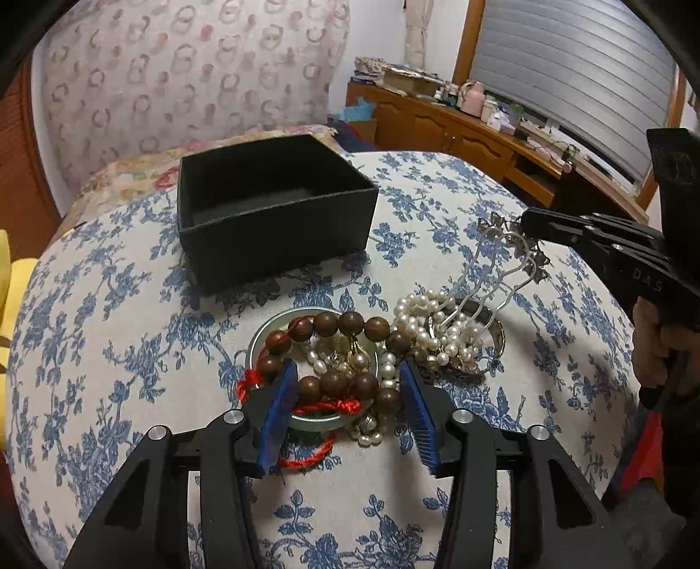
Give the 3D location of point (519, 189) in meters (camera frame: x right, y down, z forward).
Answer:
(0.837, -0.534, 1.055)

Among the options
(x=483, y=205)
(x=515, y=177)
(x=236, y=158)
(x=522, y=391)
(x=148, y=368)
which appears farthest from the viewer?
(x=515, y=177)

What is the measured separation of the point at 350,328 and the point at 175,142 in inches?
82.87

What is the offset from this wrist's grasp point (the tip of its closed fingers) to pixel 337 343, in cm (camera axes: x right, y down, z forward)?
(-0.7, -0.9, 1.9)

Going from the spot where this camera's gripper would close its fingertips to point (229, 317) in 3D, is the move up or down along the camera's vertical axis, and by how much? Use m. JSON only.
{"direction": "up", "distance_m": 0.022}

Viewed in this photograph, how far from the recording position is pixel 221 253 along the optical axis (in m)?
0.144

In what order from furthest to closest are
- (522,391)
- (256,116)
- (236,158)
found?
(256,116)
(236,158)
(522,391)

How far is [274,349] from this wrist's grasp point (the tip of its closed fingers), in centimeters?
4.0

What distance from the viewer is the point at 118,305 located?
14.8 cm

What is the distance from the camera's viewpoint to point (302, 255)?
18.2cm

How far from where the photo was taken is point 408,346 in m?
0.140

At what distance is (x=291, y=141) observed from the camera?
0.228 metres

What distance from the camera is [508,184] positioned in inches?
44.27

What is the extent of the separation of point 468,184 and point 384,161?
0.130m

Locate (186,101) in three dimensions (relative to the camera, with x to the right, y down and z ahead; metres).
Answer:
(-1.119, -1.347, 1.216)

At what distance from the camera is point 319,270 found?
19.3 cm

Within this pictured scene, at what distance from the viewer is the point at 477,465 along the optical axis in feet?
0.175

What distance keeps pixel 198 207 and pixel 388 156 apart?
272mm

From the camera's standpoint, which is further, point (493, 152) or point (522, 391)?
point (493, 152)

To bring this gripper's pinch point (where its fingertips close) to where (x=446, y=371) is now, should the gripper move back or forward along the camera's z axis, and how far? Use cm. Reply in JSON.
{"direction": "forward", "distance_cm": 2.1}

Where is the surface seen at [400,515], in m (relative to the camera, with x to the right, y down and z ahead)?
(0.025, 0.107, 0.099)

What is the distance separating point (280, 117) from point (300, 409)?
219.9 cm

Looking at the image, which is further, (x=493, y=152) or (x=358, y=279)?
(x=493, y=152)

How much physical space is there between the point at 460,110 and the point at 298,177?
172.7 centimetres

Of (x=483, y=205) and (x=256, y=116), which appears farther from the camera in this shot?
(x=256, y=116)

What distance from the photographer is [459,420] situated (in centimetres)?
7.2

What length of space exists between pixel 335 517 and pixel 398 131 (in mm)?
1927
